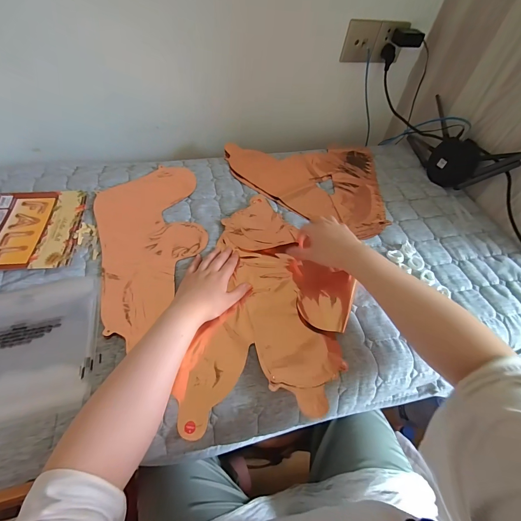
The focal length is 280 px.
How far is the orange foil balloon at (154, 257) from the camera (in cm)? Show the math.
Endpoints: (115, 186), (127, 351)
Real size ≈ 32.7 cm
Size in the image = √((127 - 115)² + (351 - 186)²) = 165 px
Depth = focal length · real size / size in the image = 280 · 32.7 / 165 = 55.5 cm
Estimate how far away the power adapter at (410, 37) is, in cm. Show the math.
Endpoints: (391, 37), (424, 39)
Real size ≈ 8.5 cm
Size in the image = √((424 - 391)² + (39 - 37)²) = 33 px
Depth = focal length · real size / size in the image = 280 · 8.5 / 33 = 72.1 cm
